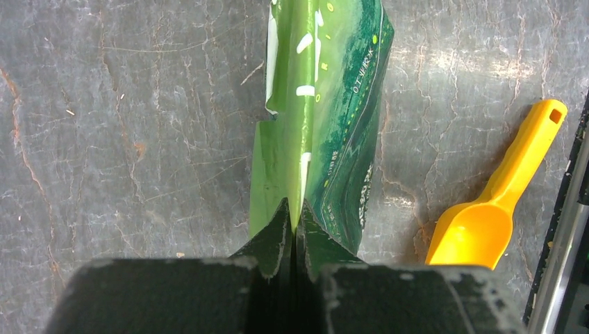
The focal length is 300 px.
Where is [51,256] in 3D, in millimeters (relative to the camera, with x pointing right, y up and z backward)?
(-296, -106, -353)

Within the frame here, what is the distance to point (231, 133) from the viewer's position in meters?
0.318

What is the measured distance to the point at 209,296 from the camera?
3.1 centimetres

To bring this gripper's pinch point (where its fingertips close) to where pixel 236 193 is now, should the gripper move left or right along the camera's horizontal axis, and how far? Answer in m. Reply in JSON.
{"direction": "left", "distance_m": 0.066}

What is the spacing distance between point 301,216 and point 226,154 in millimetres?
222

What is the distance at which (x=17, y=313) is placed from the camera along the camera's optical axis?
36.6cm

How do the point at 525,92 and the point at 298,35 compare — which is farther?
the point at 525,92

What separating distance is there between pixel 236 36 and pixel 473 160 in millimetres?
271

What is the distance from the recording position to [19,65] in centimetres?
33.1

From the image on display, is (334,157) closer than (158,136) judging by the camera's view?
Yes

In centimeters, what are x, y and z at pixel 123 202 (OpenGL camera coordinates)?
(-19.9, -3.9, -33.8)

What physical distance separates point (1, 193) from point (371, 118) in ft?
1.416

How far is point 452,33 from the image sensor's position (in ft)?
0.946

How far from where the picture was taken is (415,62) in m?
0.294

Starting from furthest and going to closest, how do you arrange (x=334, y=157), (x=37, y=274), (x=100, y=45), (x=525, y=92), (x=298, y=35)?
(x=37, y=274) → (x=100, y=45) → (x=525, y=92) → (x=334, y=157) → (x=298, y=35)

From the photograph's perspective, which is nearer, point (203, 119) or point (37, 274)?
point (203, 119)

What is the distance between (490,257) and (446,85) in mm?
168

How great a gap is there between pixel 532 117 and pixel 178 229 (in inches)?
14.73

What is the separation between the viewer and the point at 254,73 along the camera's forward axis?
1.015 feet

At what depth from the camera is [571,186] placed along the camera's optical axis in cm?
29.7

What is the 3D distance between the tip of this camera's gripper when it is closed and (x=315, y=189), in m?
0.014

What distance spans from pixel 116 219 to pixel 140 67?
6.81 inches

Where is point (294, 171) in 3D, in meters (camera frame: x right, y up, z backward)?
(-0.002, -0.001, -0.111)

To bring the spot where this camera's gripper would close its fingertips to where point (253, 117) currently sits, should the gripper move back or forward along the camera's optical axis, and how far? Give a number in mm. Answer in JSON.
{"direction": "forward", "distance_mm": 165}

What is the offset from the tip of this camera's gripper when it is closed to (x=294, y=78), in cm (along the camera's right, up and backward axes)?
(0.0, 5.1, 4.2)

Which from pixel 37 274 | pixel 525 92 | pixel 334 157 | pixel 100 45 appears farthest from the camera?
pixel 37 274

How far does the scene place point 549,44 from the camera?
28.2 centimetres
